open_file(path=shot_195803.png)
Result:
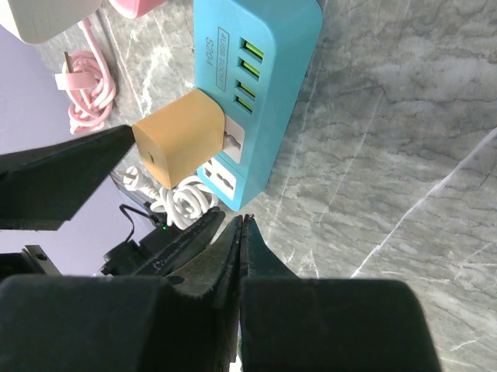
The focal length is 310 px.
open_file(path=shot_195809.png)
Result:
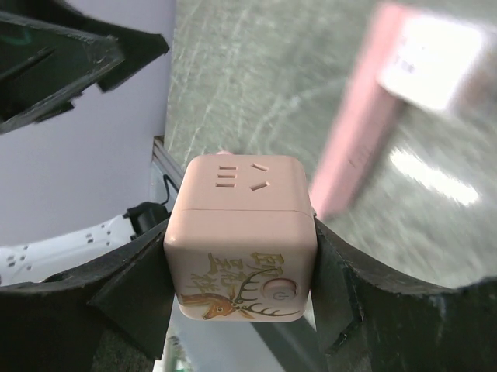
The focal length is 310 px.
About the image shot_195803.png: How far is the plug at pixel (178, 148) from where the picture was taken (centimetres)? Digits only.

15.5

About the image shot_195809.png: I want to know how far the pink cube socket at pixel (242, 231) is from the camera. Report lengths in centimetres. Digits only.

10.8

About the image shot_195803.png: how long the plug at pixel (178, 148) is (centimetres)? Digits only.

5.5

